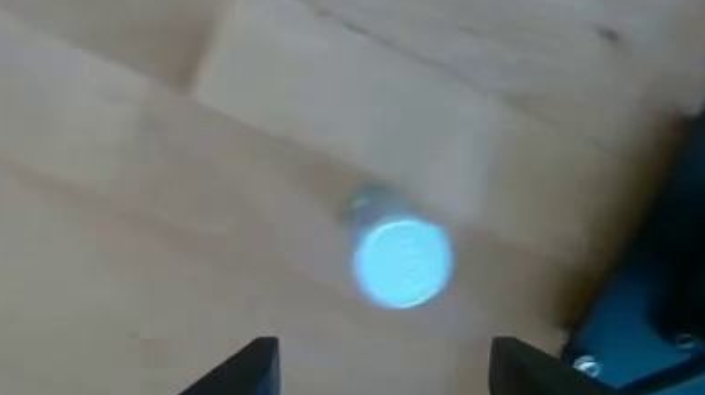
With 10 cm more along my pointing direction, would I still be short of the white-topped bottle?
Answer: no
